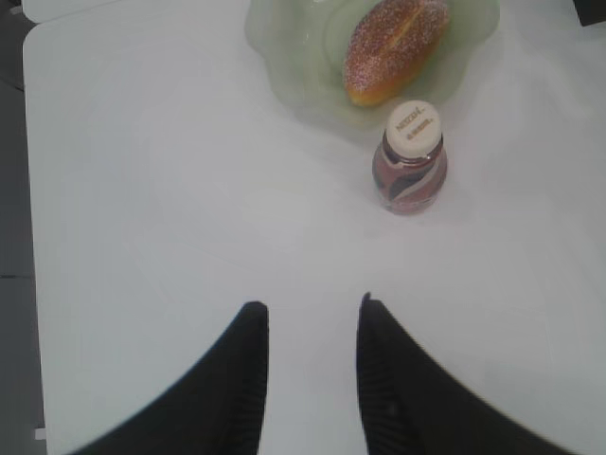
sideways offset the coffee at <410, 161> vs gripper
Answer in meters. 0.06 meters right.
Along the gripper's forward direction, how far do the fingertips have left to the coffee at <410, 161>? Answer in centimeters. Around 18 centimeters.
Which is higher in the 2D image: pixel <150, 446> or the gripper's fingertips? The gripper's fingertips.
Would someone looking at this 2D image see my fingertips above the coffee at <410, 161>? No.
